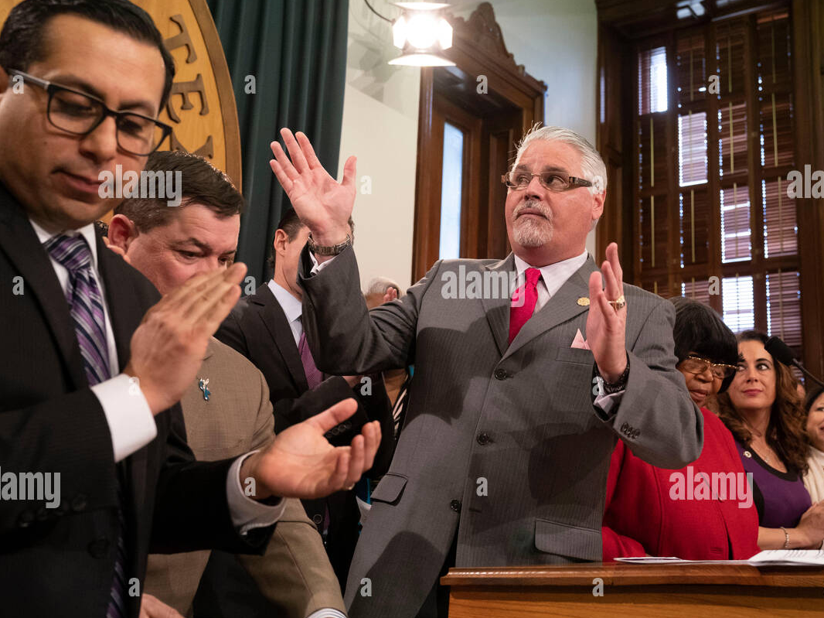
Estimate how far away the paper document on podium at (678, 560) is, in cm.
163.3
